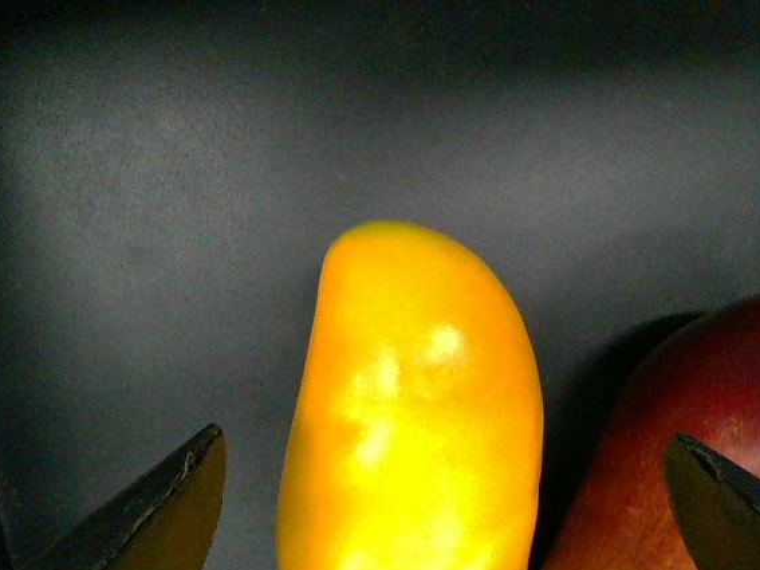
If the image were mistakenly rotated 180 degrees, which side of centre would the red-and-yellow mango seen at (627, 510) land on, left or right? Answer: left
Suppose this picture is shown in an ordinary, unmirrored preview. Does the yellow-orange mango seen at (408, 443) appear on the right or left side of the red-and-yellow mango seen at (627, 510)? Answer: left
